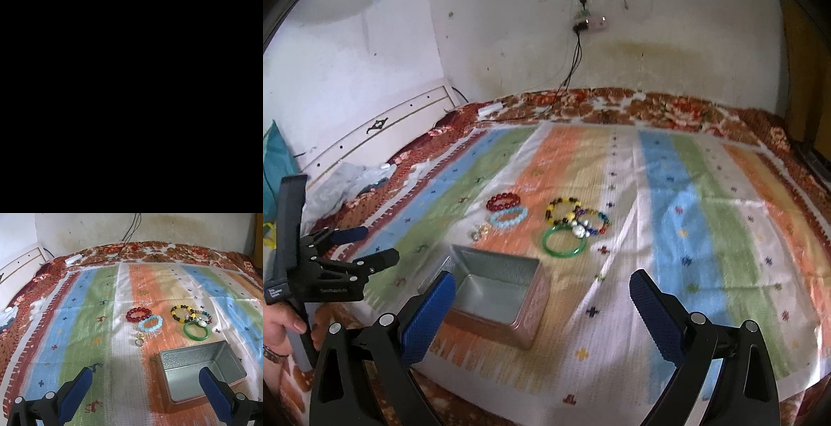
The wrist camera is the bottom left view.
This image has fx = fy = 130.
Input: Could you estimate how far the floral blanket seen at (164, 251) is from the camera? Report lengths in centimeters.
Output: 90.8 cm from the camera.
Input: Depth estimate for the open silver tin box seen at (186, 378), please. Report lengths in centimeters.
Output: The camera is 22.5 cm from the open silver tin box seen at (186, 378).
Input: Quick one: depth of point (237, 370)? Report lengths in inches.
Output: It's 6.3 in away.
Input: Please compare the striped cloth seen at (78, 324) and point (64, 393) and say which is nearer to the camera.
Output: The nearer one is point (64, 393).
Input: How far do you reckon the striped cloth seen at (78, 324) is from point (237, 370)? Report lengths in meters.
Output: Straight line: 0.410 m.
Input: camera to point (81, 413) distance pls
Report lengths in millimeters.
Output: The camera is 182 mm from point (81, 413).
